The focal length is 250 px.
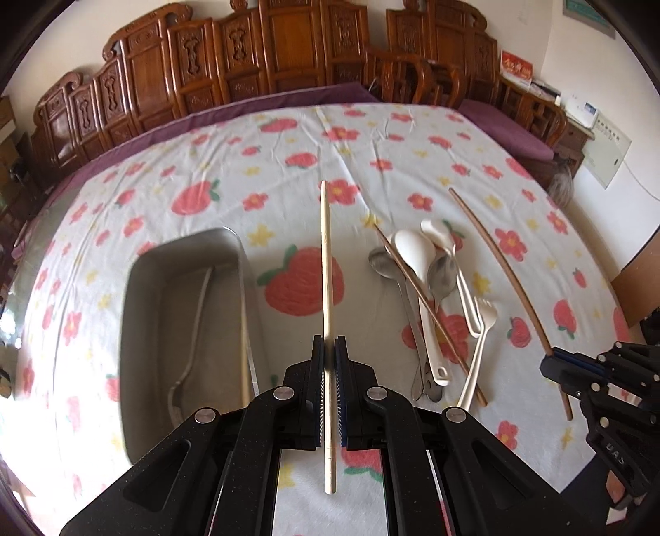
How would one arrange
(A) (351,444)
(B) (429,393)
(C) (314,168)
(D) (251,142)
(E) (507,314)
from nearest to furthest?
(A) (351,444) < (B) (429,393) < (E) (507,314) < (C) (314,168) < (D) (251,142)

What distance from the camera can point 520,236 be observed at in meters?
0.280

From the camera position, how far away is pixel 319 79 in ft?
2.938

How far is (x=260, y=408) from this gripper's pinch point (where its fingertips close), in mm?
63

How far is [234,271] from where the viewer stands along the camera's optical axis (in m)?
0.249

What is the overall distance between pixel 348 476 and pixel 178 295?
237 millimetres

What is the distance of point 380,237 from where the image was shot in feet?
0.895

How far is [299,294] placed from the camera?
23.9 cm

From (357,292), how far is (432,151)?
324 mm

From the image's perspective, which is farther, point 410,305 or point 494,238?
point 494,238

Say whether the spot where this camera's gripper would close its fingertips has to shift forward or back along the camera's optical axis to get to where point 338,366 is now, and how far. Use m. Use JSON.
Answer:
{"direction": "back", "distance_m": 0.033}

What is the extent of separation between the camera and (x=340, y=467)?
157 mm

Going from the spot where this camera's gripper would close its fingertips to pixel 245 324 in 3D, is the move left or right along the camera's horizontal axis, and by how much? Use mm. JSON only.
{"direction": "left", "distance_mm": 57}

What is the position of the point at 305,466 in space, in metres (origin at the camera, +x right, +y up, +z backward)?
(-0.019, -0.144, -0.158)

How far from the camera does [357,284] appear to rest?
244 mm

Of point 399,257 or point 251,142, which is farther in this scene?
point 251,142

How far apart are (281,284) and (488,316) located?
0.200m

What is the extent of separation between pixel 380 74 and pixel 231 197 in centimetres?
91.0

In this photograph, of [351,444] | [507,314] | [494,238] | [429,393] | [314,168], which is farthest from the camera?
[314,168]

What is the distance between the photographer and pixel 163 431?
0.529 feet

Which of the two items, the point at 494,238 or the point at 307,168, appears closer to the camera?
the point at 494,238

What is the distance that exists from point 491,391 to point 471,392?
0.097ft

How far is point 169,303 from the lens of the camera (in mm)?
231

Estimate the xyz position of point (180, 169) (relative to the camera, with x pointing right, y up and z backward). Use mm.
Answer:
(-273, 204, -375)

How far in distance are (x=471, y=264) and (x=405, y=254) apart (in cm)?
9.0

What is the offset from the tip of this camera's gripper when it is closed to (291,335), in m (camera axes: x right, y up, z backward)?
(-0.033, -0.013, -0.087)

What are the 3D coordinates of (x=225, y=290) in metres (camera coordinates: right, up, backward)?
(-0.104, -0.010, -0.238)
